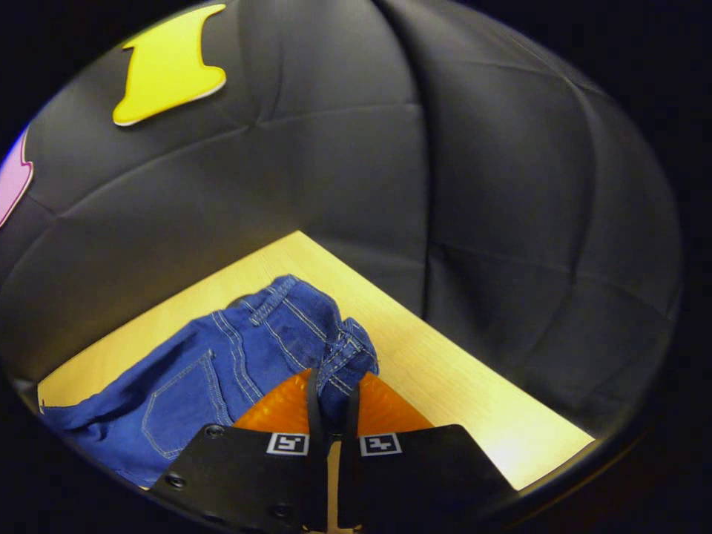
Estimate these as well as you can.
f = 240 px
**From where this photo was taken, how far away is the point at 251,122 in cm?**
~24.5 cm

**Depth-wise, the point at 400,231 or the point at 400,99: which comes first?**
the point at 400,99

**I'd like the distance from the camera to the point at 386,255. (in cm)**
~46.7 cm

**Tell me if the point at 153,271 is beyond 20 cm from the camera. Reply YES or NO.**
YES

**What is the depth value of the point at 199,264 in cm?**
~31.5 cm

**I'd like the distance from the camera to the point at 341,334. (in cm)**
~15.0 cm

